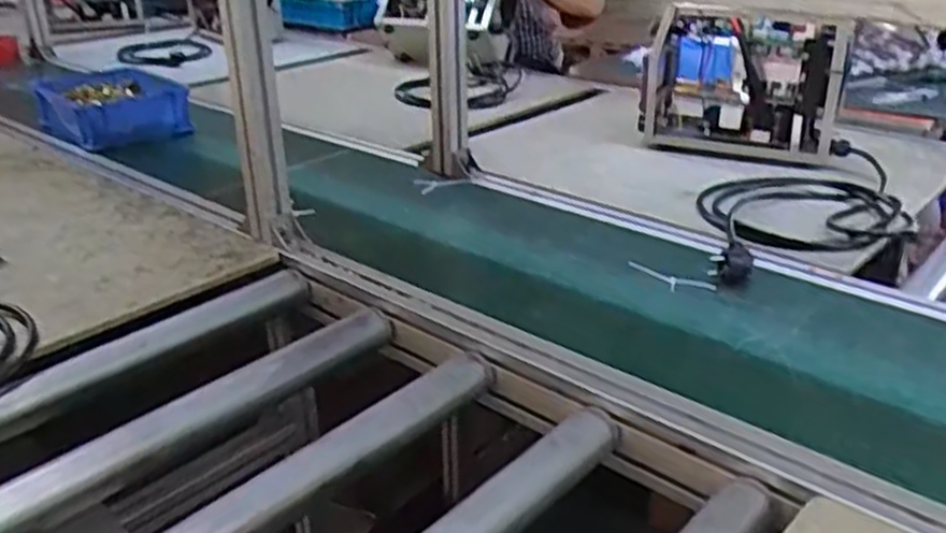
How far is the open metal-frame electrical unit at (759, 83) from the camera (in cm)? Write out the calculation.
Edge pixels: (644, 72), (840, 94)
Physical size ≈ 32.2 cm
Apparent size = √((840 - 644)² + (94 - 72)²) = 197 px
Focal length ≈ 820 px
Depth = focal length · physical size / apparent size = 820 · 32.2 / 197 = 134.0 cm
